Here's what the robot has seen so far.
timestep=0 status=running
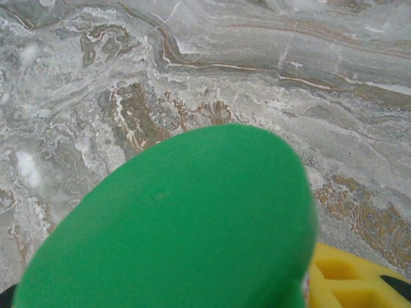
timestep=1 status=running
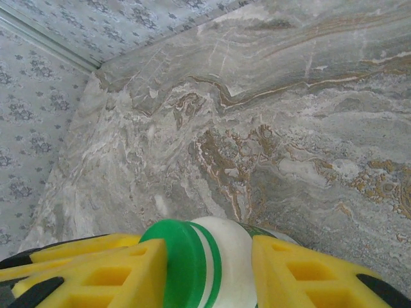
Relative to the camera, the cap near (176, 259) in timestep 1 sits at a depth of 9.1 centimeters.
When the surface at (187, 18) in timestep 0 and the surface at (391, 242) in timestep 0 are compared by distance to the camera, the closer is the surface at (391, 242) in timestep 0.
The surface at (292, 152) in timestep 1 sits 19.5 centimeters from the camera.
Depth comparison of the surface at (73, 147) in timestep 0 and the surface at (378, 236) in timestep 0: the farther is the surface at (73, 147) in timestep 0.
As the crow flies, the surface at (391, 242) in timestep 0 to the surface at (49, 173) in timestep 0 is 21.2 centimeters.
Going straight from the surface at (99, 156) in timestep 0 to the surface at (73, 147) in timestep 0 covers 2.2 centimeters.
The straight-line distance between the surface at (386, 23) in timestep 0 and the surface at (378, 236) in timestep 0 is 16.5 centimeters.
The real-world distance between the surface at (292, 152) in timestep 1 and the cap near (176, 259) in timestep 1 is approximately 13.6 centimeters.
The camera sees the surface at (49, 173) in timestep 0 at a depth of 16.8 centimeters.
